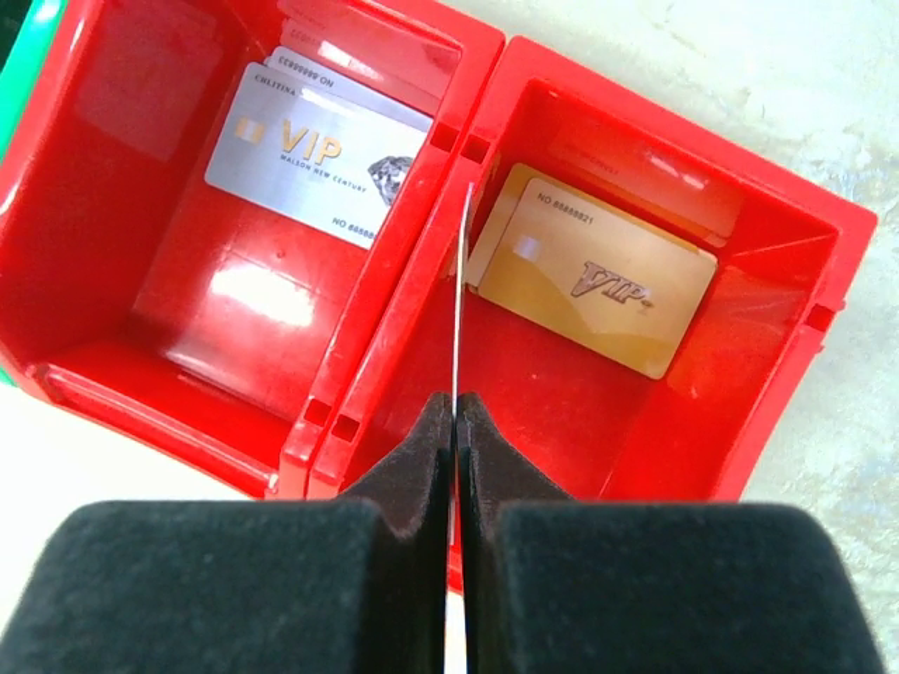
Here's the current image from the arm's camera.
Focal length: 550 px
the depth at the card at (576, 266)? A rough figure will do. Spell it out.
Twenty-three centimetres.
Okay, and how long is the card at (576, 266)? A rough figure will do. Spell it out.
Nine centimetres.
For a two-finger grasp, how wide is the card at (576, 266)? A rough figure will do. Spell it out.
Six centimetres.
